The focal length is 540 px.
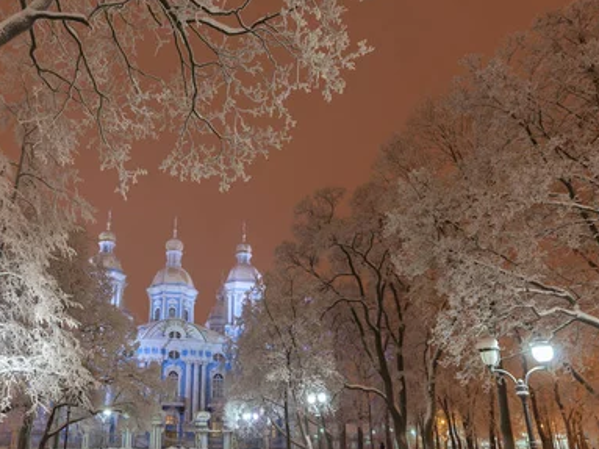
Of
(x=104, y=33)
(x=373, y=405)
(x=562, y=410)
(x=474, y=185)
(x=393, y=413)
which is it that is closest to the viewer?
(x=104, y=33)

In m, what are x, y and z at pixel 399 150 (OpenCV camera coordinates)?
(4.34, -3.23, 23.75)

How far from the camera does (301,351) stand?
29670 millimetres

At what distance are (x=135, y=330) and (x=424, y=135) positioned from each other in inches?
911

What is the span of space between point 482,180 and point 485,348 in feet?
16.6

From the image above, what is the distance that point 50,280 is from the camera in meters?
12.8

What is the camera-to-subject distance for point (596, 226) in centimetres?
1229

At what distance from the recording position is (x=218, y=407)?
78058 mm

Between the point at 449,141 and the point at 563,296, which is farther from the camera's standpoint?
the point at 449,141

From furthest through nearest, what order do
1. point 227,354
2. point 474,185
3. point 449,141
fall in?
point 227,354
point 449,141
point 474,185

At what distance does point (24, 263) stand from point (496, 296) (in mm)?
10888

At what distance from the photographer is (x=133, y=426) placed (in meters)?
34.3

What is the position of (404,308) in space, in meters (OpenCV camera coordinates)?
(5.45, 4.41, 28.88)

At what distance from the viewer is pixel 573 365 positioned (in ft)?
55.0

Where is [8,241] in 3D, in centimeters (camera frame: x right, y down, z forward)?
(-673, 40, 1201)

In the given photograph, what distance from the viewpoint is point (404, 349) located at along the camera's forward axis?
101ft

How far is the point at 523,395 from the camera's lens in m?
12.2

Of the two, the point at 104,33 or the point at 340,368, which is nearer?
the point at 104,33

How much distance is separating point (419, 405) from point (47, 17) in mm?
34587

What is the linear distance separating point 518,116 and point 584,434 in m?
45.6

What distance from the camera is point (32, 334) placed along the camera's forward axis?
1304 cm

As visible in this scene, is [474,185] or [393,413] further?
[393,413]

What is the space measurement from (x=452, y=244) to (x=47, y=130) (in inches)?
375
